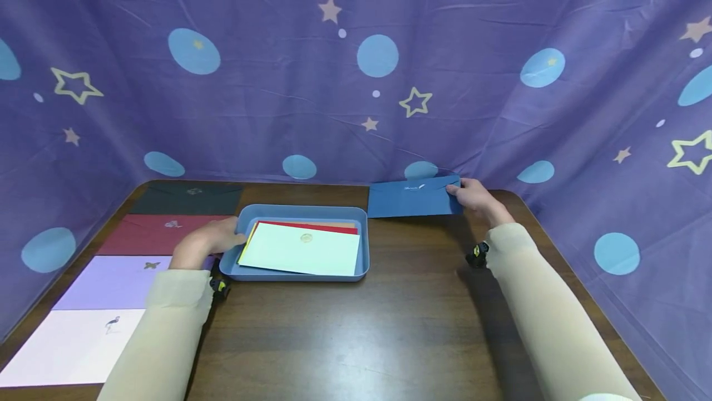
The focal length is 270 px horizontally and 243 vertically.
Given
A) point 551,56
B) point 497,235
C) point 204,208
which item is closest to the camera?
point 497,235

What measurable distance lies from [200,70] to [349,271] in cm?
46.8

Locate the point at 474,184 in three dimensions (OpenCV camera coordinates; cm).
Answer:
(23.6, -3.7, 56.1)

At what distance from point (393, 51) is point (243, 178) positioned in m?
0.48

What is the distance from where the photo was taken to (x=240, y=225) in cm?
54.2

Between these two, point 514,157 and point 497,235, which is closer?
point 497,235

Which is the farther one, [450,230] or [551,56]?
[450,230]

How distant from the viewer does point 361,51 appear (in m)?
0.46

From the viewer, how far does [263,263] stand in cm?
50.4

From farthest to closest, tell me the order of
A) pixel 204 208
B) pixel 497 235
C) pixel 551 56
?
pixel 204 208 > pixel 551 56 > pixel 497 235

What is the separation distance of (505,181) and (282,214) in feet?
1.94

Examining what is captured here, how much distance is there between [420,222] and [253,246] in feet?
1.25

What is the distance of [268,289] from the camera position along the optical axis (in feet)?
1.59

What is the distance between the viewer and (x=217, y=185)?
673 millimetres

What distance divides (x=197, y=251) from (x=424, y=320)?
0.39 metres

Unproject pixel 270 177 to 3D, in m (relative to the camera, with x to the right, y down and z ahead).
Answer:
(-0.242, -0.066, 0.693)

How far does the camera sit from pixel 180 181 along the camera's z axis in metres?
0.67

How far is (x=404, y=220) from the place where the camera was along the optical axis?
64.3 cm

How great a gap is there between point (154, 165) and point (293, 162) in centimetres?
32.4

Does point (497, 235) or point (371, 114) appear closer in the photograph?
point (497, 235)

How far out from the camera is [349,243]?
0.56 metres

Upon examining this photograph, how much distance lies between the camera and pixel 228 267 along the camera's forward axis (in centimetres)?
49.0

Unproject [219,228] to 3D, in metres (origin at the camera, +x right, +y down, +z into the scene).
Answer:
(-0.240, 0.052, 0.443)
